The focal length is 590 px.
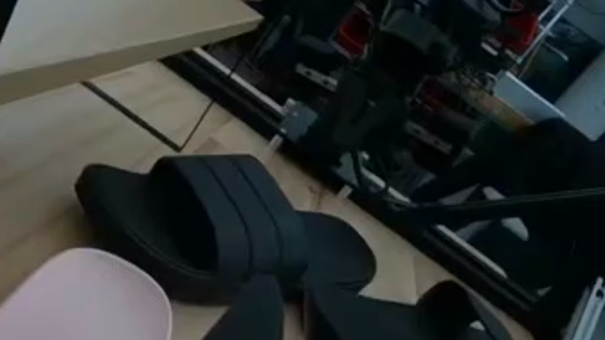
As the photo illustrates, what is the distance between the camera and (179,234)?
1.218 feet

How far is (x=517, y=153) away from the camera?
238.7 centimetres

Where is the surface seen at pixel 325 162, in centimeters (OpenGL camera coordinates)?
(2.7, 0.8, -76.9)

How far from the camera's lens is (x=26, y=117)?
43.7cm

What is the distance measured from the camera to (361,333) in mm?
80

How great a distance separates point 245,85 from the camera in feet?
2.71

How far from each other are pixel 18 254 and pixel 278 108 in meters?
0.54

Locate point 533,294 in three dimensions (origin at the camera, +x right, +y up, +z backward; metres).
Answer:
(0.314, -0.172, -0.824)

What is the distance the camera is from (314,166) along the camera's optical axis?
0.77 metres

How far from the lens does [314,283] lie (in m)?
0.45

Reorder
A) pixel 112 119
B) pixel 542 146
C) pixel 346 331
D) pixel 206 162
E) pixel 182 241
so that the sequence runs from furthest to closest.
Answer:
1. pixel 542 146
2. pixel 112 119
3. pixel 206 162
4. pixel 182 241
5. pixel 346 331

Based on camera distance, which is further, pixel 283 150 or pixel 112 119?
pixel 283 150

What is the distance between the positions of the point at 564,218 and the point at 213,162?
0.53 m

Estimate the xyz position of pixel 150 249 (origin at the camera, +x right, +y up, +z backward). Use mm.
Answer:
(-92, -48, -343)

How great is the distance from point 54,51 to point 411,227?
2.098 feet

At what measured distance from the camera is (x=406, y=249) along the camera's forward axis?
746 mm

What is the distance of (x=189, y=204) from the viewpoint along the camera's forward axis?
0.38 metres

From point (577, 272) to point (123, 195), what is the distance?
61.4 cm

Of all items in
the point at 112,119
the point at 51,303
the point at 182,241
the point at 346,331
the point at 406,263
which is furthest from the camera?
the point at 406,263

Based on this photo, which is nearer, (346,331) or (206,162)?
(346,331)

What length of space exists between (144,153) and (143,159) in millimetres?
13

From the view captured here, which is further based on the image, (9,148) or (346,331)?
(9,148)

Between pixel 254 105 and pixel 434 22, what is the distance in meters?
0.29
